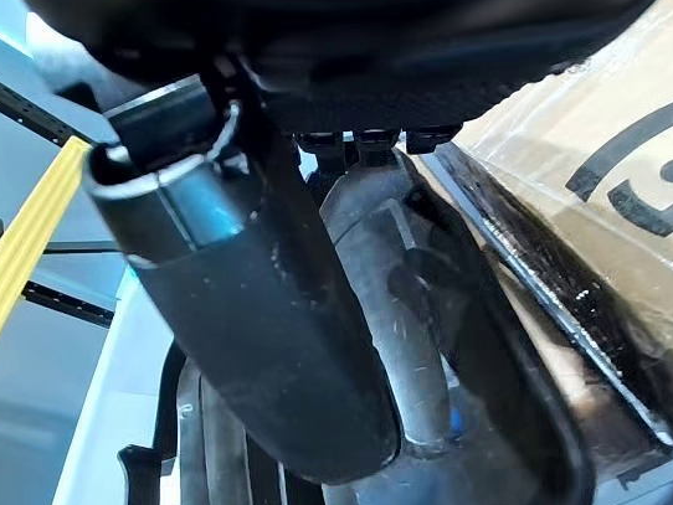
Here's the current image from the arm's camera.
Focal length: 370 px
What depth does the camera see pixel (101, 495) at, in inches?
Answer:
11.6 inches
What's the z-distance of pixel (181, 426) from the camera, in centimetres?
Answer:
30.0 centimetres
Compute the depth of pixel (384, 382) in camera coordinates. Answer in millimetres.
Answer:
83 millimetres
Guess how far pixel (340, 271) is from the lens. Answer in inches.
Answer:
3.0 inches
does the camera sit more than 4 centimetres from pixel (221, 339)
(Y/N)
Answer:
Y
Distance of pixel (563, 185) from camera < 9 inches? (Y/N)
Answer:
Y
